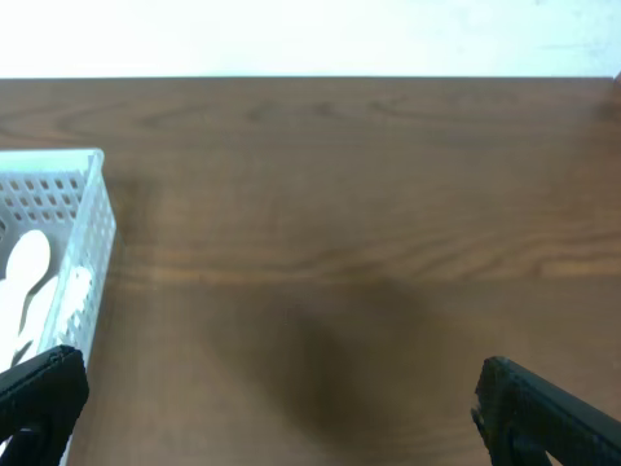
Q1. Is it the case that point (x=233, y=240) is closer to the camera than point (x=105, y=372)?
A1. no

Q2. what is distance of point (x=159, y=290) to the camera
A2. Close to 14.8 inches.

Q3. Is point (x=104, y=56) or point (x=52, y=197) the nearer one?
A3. Point (x=52, y=197) is closer to the camera.

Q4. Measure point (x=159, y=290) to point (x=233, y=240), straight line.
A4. They're about 3.4 inches apart.

